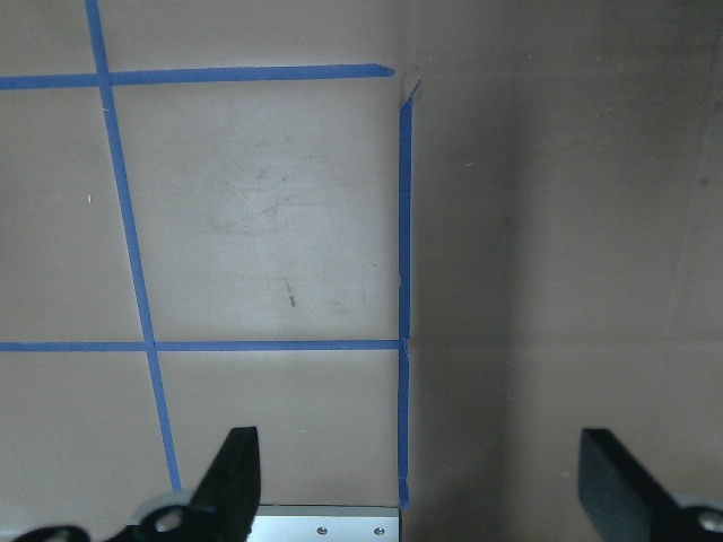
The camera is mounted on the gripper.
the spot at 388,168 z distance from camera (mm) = 435
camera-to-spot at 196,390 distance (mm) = 513
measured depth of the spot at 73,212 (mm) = 454
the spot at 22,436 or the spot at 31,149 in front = spot at 31,149
